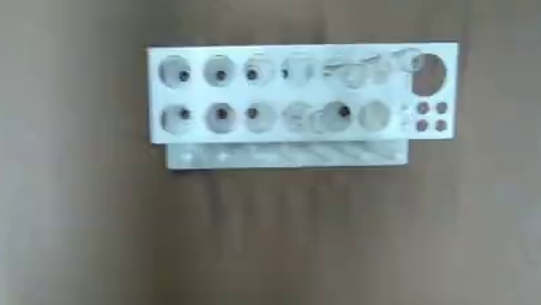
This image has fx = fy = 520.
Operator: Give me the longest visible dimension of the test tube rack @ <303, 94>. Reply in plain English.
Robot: It's about 22.4 cm long.
